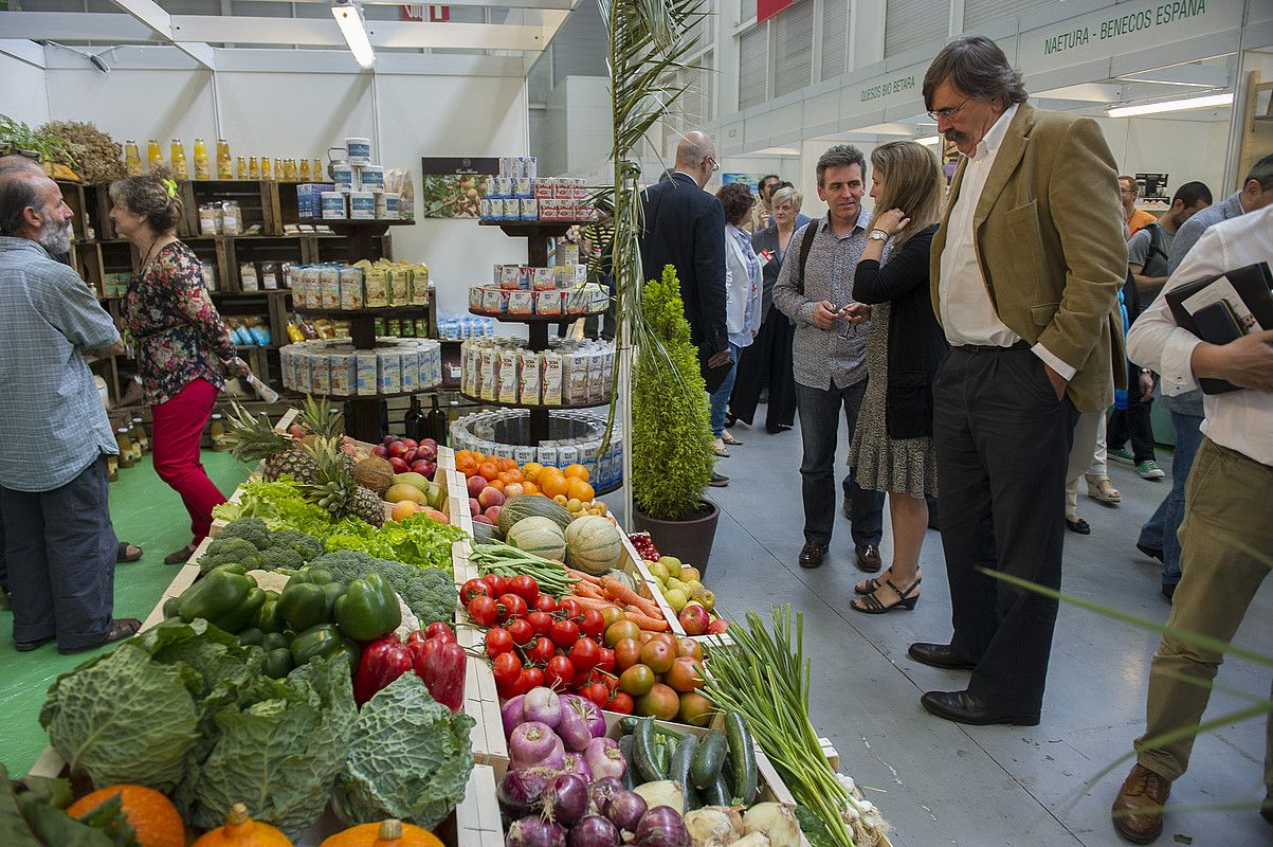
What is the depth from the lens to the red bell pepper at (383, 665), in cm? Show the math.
Edge pixels: (353, 692), (410, 650)
Physical size across the line of sight ≈ 14.2 cm
Size in pixels = √((410 − 353)² + (692 − 650)²) = 71 px
Focal length ≈ 830 px
Distance from the camera = focal length × physical size / size in pixels = 830 × 14.2 / 71 = 166.0 cm
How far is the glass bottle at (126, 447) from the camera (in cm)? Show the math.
Edge pixels: (127, 427), (128, 467)
Physical size across the line of sight ≈ 30.0 cm
Size in pixels = √((128 − 127)² + (467 − 427)²) = 40 px
Distance from the camera = focal length × physical size / size in pixels = 830 × 30.0 / 40 = 622.5 cm
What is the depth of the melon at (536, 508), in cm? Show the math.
Edge pixels: (497, 524), (572, 513)
Physical size across the line of sight ≈ 30.0 cm
Size in pixels = √((572 − 497)² + (524 − 513)²) = 76 px
Distance from the camera = focal length × physical size / size in pixels = 830 × 30.0 / 76 = 327.6 cm
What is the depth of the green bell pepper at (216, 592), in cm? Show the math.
Edge pixels: (183, 620), (246, 573)
Physical size across the line of sight ≈ 14.8 cm
Size in pixels = √((246 − 183)² + (620 − 573)²) = 79 px
Distance from the camera = focal length × physical size / size in pixels = 830 × 14.8 / 79 = 155.5 cm
